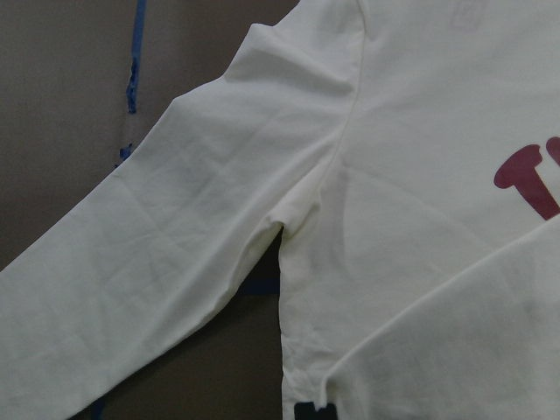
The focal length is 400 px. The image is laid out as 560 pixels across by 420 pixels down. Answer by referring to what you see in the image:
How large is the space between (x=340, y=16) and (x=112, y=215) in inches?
9.00

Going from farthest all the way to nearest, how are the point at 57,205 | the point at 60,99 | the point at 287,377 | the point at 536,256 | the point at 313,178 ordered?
1. the point at 60,99
2. the point at 57,205
3. the point at 313,178
4. the point at 287,377
5. the point at 536,256

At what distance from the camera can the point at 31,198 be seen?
337 millimetres

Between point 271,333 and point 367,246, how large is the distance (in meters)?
0.080

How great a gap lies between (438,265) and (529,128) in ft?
0.326

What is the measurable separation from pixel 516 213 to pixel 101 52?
355 millimetres

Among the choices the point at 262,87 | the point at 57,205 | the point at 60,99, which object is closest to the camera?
the point at 262,87

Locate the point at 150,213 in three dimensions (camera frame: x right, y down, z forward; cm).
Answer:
(-9.6, 0.3, 29.9)

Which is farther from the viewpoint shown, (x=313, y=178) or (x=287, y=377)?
(x=313, y=178)

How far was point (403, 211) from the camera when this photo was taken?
0.816ft

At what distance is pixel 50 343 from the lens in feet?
0.958

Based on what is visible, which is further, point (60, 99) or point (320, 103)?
point (60, 99)

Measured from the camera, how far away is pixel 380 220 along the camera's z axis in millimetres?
251

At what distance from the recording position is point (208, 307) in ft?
0.866

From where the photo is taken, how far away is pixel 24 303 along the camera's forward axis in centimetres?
30.9

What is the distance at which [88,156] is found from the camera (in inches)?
13.11

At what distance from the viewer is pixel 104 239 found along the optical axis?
0.304 m

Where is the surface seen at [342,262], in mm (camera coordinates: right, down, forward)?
(38, 33, 249)

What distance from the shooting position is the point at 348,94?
282 millimetres

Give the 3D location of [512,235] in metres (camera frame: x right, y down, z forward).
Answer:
(0.129, 0.015, 0.226)

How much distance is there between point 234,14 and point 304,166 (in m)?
0.153

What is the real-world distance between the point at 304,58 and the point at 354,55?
37mm
